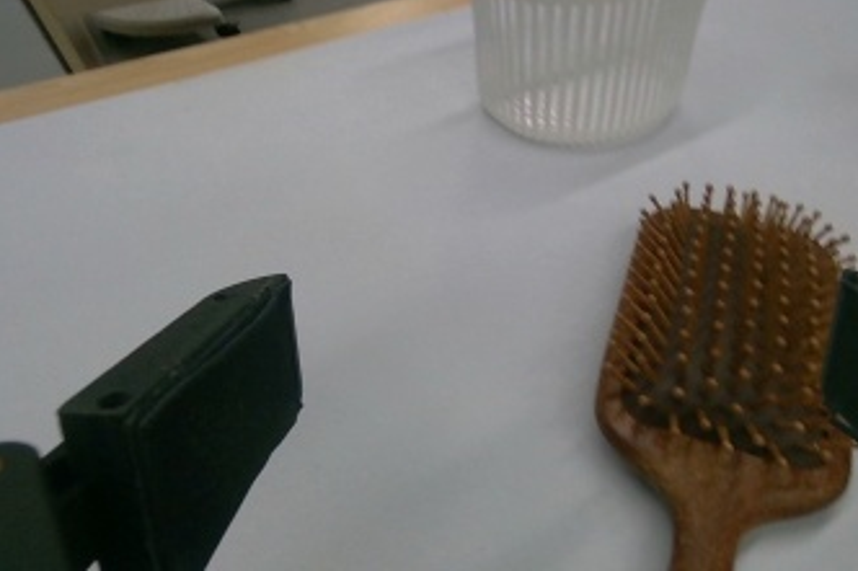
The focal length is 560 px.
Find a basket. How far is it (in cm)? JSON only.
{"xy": [587, 14], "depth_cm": 25.4}
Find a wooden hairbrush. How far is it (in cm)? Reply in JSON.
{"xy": [711, 414], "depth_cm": 17.6}
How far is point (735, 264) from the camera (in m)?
0.218
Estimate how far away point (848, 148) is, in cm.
31.2
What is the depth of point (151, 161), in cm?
30.7
